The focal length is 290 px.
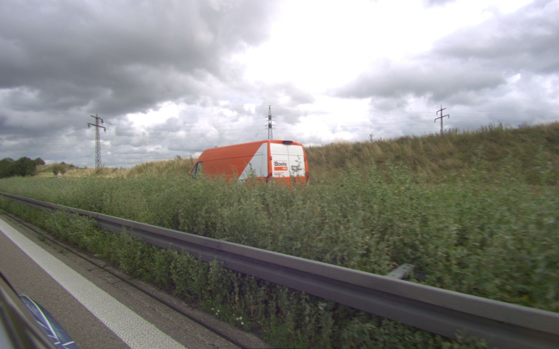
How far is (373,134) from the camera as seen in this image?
29097 millimetres

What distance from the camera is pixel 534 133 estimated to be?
65.6 ft

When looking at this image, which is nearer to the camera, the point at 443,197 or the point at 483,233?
the point at 483,233

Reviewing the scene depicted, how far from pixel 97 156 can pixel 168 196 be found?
256 ft

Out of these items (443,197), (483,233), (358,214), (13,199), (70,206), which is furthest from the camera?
(13,199)

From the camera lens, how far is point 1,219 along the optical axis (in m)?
10.8

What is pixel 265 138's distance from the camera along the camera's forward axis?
8.69 meters

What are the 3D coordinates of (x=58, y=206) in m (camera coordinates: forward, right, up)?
(7.26, -5.40, -0.79)

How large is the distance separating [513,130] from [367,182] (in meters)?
24.1

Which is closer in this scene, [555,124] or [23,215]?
[23,215]

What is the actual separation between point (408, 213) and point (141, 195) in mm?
5022

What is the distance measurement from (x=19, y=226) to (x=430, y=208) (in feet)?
38.2

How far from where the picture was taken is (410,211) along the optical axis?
2.61 meters

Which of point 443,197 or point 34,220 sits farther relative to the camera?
point 34,220

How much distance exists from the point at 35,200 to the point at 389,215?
11553mm

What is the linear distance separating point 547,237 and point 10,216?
16279 millimetres

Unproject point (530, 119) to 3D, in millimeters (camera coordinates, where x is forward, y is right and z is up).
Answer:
(21055, 18470, 3827)

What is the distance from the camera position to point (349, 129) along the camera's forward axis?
6.84 meters

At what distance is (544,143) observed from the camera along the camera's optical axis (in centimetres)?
1868

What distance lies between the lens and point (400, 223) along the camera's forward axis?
8.66 ft

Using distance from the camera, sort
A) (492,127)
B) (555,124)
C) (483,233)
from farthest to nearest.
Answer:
1. (492,127)
2. (555,124)
3. (483,233)

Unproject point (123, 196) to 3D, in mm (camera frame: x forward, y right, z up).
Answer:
(6507, -3388, -504)

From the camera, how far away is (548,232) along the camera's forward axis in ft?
6.35
